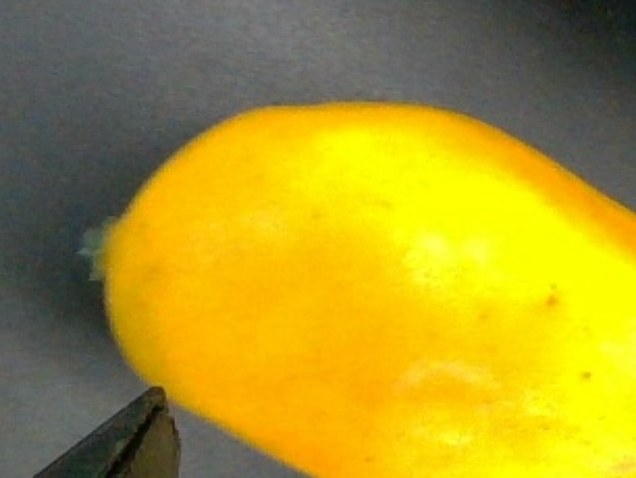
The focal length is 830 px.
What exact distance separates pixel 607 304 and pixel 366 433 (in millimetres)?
36

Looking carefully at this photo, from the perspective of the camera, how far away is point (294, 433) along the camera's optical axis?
0.361 ft

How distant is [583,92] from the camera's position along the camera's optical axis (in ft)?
0.52

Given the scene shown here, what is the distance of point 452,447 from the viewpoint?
10.6 cm

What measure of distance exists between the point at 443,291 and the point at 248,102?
0.07 metres

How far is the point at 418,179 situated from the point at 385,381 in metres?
0.03

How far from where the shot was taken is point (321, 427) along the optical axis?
0.356ft

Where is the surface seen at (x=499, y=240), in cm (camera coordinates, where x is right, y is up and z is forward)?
(2.3, 0.0, 10.5)

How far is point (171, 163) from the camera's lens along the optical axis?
0.12 meters

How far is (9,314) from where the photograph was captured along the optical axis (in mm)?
158

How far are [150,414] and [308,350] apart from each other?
0.069ft

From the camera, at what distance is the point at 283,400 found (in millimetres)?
109

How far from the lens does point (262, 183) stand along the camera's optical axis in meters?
0.11

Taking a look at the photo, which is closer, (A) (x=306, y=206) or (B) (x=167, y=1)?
(A) (x=306, y=206)

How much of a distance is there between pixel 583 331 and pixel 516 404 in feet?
0.04

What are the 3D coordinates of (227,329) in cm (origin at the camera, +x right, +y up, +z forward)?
(-1.1, -1.2, 11.0)

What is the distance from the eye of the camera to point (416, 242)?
104 mm

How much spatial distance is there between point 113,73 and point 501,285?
8.3 centimetres

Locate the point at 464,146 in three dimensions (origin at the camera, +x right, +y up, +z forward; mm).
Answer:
(20, 13, 111)

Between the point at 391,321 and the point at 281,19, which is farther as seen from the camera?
the point at 281,19
